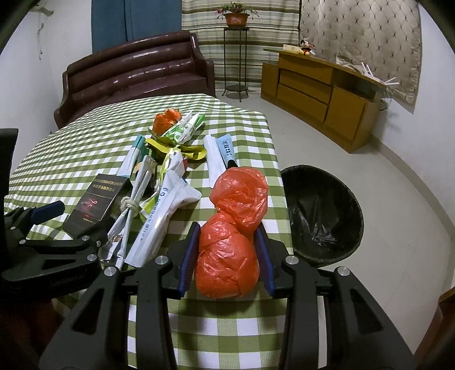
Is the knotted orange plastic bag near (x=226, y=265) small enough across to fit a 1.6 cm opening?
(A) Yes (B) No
B
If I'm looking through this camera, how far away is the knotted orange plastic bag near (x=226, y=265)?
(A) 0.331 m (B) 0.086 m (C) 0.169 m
B
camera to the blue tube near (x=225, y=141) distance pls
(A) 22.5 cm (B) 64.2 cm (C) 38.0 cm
A
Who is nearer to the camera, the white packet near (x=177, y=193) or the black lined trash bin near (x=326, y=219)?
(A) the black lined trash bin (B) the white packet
B
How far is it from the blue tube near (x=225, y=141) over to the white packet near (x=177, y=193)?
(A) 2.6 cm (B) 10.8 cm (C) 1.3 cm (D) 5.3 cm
B
